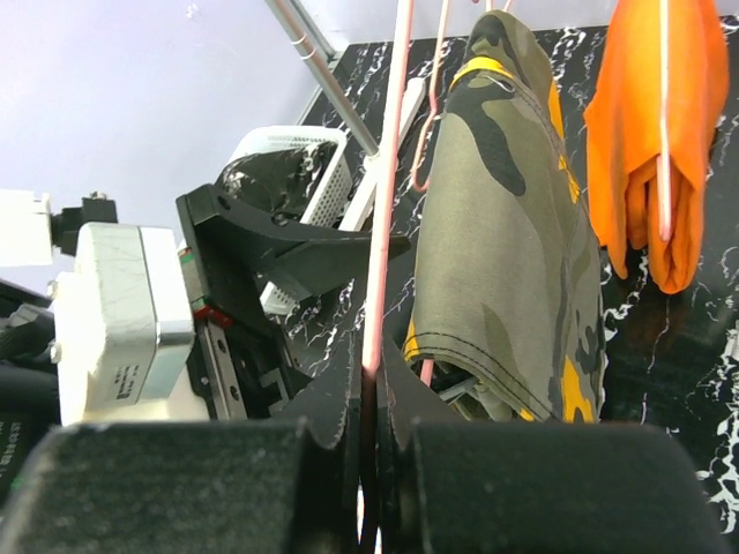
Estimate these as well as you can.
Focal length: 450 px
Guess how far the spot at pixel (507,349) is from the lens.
about 20.7 cm

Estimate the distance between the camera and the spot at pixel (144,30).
about 78.3 cm

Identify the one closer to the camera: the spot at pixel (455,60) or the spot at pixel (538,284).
the spot at pixel (538,284)

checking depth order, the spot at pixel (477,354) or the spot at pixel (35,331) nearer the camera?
the spot at pixel (477,354)

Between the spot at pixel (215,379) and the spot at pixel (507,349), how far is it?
about 12.6 cm

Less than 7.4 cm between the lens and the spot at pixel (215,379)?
nope

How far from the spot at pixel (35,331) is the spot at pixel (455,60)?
about 83.1 cm

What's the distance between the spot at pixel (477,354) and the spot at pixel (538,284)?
about 6.9 cm

